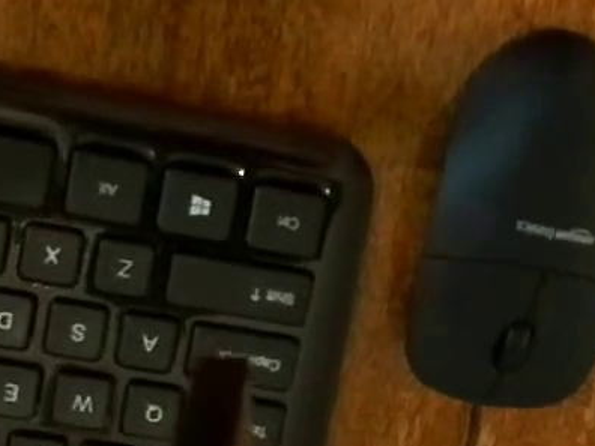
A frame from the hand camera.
1. Estimate the distance between the camera and pixel column 388, row 35. Reply in plain English.
From where the picture was taken, pixel column 388, row 35 is about 301 mm away.
2. What's the camera's distance to the mouse @ column 546, row 188? Reply in plain English.
The picture puts the mouse @ column 546, row 188 at a depth of 286 mm.
3. How much distance separates the camera from pixel column 197, row 280? Reply in plain English.
The camera sees pixel column 197, row 280 at a depth of 291 mm.
4. quick q: pixel column 511, row 200 under 400 mm from the cam?
Yes.
5. How far is pixel column 350, row 116 from me, looking through this camera? Reply in plain English.
The z-distance from the camera to pixel column 350, row 116 is 305 mm.
6. Pixel column 350, row 116 is how far from pixel column 388, row 35? Reply in plain English.
The actual distance between pixel column 388, row 35 and pixel column 350, row 116 is close to 24 mm.
